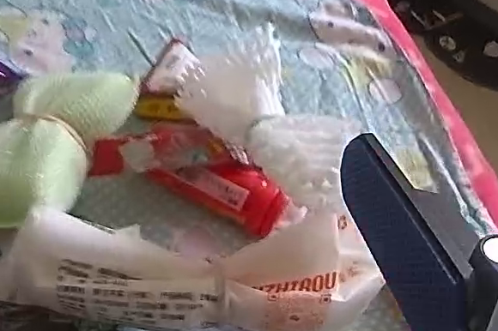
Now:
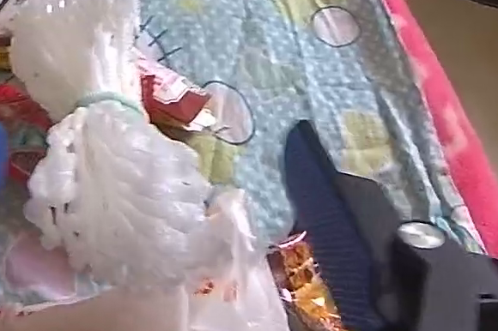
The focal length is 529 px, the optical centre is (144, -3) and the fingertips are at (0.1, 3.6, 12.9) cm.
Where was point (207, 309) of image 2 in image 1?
[345, 237]
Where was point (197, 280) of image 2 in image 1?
[339, 219]
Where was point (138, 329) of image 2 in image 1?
[310, 248]
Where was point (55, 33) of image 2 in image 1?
[223, 81]
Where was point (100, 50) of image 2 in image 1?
[262, 90]
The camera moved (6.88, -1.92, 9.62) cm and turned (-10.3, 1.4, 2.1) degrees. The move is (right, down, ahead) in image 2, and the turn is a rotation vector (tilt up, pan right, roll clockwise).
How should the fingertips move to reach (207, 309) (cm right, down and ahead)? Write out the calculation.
In image 1: (345, 237)
Lens distortion: noticeable, but triangulation still works here
Corrected for the turn = (345, 237) rotated by (10.3, -1.4, -2.1) degrees = (325, 122)
Shift in y = 122 - 309 = -187 px
Pixels from centre = 122 - (-3) = 125 px
Depth = (focal length * move down - pixels from centre * move ahead) / shift = (529 * (-1.92) - 125 * 9.62) / (-187) = (-1015.68 - 1202.5) / (-187) = -2218.18 / (-187) = 11.9 cm
Right of the camera: about 1.6 cm
Down from the camera: about 8.1 cm
Offset = (right, down, depth) - fingertips = (1.6, 8.1, 11.9) - (0.1, 3.6, 12.9) = (1.5, 4.5, -1.0) cm
Would closing now pinch that exact spot? no
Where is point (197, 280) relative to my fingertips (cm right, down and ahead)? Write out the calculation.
In image 1: (339, 219)
Lens distortion: noticeable, but triangulation still works here
Corrected for the turn = (339, 219) rotated by (10.3, -1.4, -2.1) degrees = (320, 106)
Shift in y = 106 - 280 = -174 px
Pixels from centre = 106 - (-3) = 109 px
Depth = (focal length * move down - pixels from centre * move ahead) / shift = (529 * (-1.92) - 109 * 9.62) / (-174) = (-1015.68 - 1048.58) / (-174) = -2064.26 / (-174) = 11.9 cm
Right of the camera: about 1.3 cm
Down from the camera: about 7.2 cm
Offset = (right, down, depth) - fingertips = (1.3, 7.2, 11.9) - (0.1, 3.6, 12.9) = (1.2, 3.6, -1.0) cm
Would closing now pinch that exact spot? no
